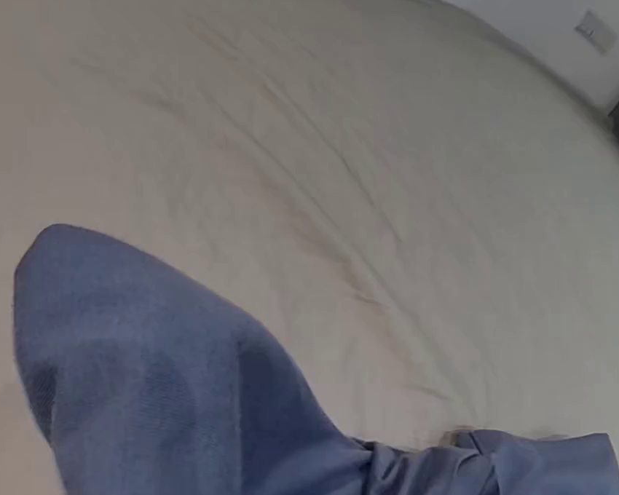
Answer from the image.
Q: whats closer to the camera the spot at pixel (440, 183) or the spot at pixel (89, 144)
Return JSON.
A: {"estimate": "spot at pixel (89, 144)"}
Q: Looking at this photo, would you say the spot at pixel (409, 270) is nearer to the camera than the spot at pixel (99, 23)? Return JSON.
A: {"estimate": true}
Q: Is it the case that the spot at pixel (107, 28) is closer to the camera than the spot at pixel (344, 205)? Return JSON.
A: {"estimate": false}
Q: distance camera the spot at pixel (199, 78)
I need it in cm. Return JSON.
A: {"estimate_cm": 37.6}
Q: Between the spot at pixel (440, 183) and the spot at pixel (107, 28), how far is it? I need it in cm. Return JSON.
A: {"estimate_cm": 39.0}
